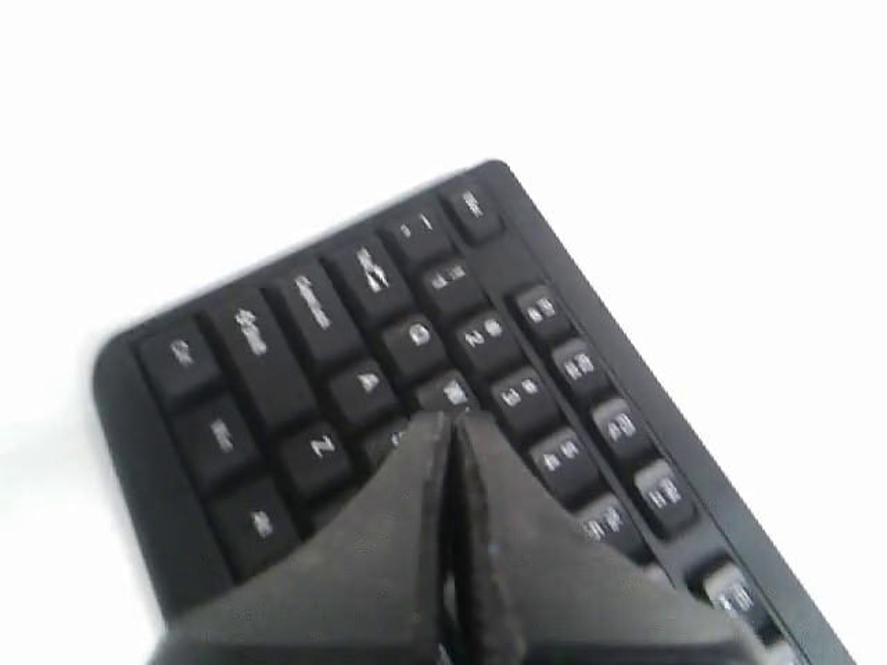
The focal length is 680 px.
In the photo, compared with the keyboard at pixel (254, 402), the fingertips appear lower.
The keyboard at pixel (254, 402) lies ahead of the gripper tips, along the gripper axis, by 6 cm.
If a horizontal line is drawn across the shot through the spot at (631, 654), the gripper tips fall above it.
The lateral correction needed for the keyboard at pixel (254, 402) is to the left.
